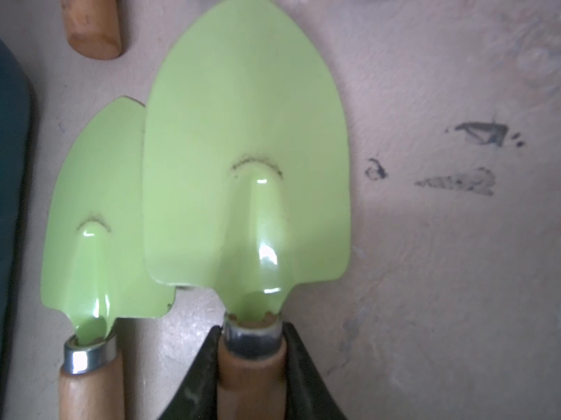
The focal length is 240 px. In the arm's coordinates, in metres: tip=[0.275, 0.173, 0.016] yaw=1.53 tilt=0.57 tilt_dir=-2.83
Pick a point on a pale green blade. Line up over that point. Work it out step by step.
Pale green blade: pixel (99, 285)
Going straight down, the gripper lands at: (254, 342)
Error right in the image ≈ -0.065 m
Error up in the image ≈ 0.020 m
Image right, in the arm's axes = (cos(yaw), sin(yaw)) = (cos(1.53), sin(1.53)) = (0.041, 0.999)
Image up, in the arm's axes = (-sin(yaw), cos(yaw)) = (-0.999, 0.041)
Move = error right × image right + error up × image up = -0.065 × (0.041, 0.999) + 0.020 × (-0.999, 0.041) = (-0.023, -0.064) m
New position = tip + move = (0.275, 0.173) + (-0.023, -0.064) = (0.252, 0.109) m
Length of the move = √((-0.023)² + (-0.064)²) = 0.068 m
Lined up before moving (within 0.02 m)? 0.068 ≥ 0.02, so no
